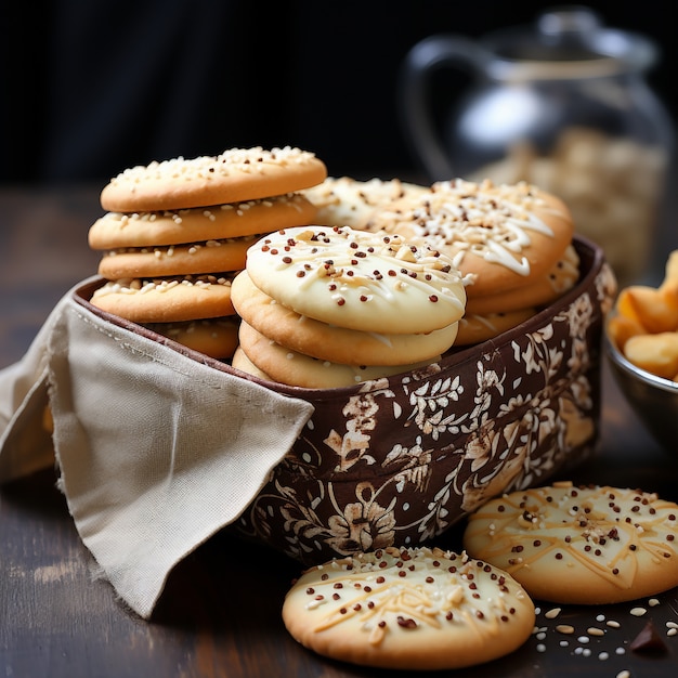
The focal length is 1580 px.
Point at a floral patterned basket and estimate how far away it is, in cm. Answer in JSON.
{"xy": [439, 432], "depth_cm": 47.2}
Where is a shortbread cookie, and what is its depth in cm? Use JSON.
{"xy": [408, 610], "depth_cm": 44.2}
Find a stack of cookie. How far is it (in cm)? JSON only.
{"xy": [195, 236], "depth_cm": 49.9}
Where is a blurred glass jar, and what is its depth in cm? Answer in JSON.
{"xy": [551, 124], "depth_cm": 75.7}
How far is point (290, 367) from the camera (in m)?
0.458
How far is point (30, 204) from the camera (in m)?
0.899
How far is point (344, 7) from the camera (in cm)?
100.9
